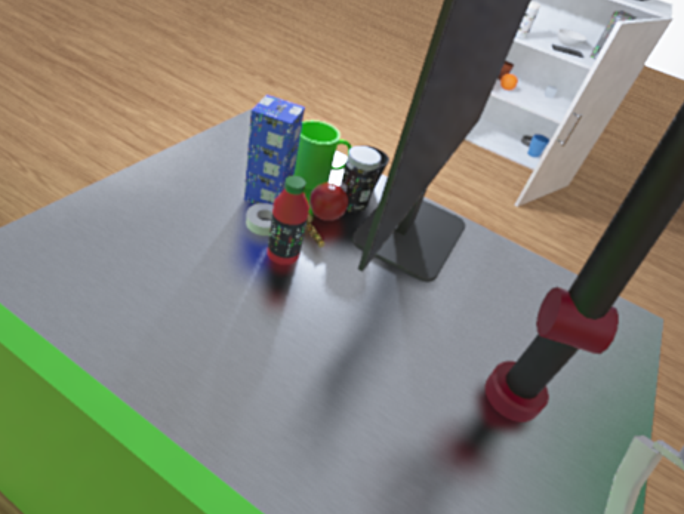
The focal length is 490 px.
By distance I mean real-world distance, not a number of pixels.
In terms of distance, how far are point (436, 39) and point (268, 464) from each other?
1.613ft

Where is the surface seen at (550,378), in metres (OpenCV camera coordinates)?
(0.272, 0.158, 0.640)

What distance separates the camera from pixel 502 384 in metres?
0.684

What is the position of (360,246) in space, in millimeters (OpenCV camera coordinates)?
(34, -19, 873)

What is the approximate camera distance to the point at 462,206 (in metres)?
2.143

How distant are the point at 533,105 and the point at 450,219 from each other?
68.02 inches

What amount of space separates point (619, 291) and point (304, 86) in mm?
2403

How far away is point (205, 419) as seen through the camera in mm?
596

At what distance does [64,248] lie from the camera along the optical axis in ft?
2.439

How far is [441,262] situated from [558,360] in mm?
310

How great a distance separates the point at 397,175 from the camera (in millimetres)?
552

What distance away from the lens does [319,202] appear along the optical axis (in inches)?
34.54

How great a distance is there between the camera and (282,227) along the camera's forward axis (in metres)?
0.759

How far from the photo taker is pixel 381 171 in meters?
0.966

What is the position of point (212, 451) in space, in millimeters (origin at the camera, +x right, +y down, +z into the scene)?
(-152, 228, 571)

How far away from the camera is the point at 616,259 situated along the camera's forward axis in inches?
20.70
